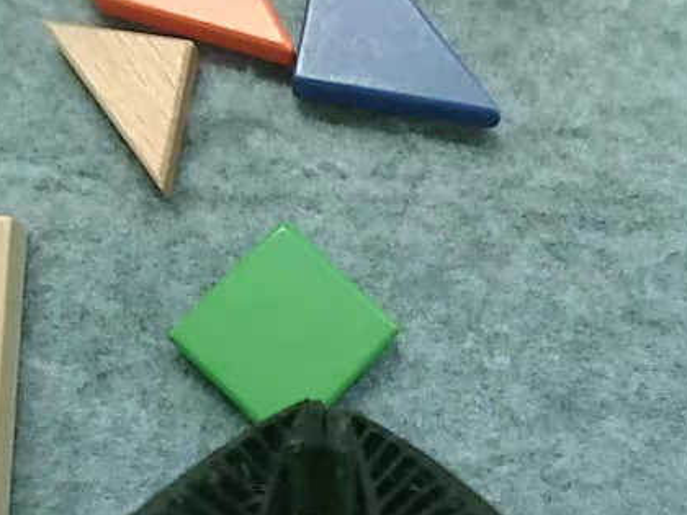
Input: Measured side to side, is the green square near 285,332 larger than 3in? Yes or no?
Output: no
